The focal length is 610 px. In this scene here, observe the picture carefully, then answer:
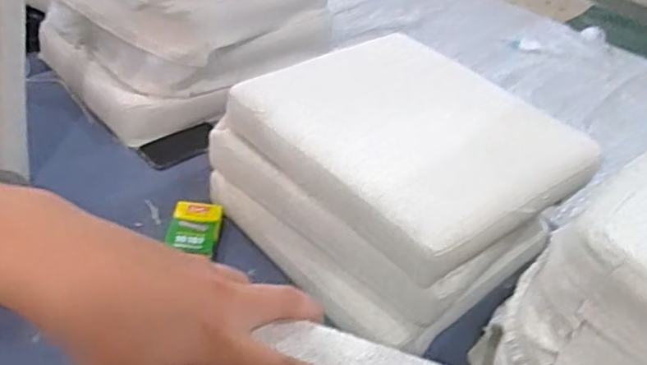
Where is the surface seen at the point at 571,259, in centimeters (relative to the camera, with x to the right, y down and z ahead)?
(23.8, 7.4, 58.6)

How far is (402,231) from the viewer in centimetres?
77.5

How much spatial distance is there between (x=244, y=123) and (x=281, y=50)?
536mm

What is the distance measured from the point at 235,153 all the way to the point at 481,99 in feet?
1.371

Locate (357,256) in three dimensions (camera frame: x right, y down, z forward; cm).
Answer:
(4.8, 10.4, 86.2)

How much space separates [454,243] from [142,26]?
2.569 feet

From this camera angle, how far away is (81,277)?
0.955 feet

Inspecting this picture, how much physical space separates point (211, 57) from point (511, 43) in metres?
1.384

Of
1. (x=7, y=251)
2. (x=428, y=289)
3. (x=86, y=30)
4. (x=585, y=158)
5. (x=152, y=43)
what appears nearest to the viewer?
(x=7, y=251)

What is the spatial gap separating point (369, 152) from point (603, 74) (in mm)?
1616

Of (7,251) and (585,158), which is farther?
(585,158)

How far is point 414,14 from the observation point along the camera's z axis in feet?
7.875

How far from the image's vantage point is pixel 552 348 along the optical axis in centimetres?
62.7

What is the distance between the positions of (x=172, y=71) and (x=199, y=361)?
965 mm

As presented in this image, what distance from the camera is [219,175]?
1045 mm

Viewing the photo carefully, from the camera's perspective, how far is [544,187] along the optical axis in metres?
0.878

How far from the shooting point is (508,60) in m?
2.146

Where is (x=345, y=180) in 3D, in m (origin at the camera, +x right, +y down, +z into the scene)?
(0.030, -0.003, 0.828)

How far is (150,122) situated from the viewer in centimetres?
122.8

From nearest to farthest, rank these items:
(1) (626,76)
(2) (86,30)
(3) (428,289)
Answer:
(3) (428,289)
(2) (86,30)
(1) (626,76)

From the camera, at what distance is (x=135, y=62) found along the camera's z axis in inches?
48.25

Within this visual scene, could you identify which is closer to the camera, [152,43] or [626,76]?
[152,43]

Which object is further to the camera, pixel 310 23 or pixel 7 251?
pixel 310 23
